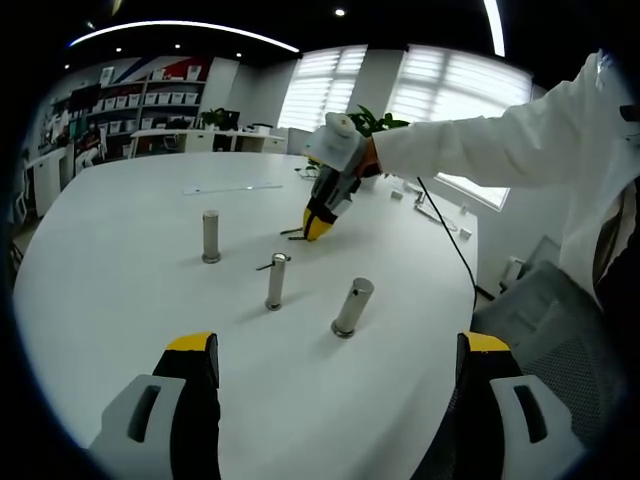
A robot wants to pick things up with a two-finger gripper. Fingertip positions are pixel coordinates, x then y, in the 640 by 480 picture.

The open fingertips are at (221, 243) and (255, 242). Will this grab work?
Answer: No

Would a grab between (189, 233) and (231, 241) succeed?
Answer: Yes

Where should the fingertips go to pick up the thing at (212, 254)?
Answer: [[195, 242], [226, 232]]

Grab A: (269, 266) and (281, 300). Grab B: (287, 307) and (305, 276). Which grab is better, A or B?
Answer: A

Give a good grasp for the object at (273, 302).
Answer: [[245, 277], [304, 285]]

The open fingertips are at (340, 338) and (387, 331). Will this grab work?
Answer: No

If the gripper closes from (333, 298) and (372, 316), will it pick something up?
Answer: Yes

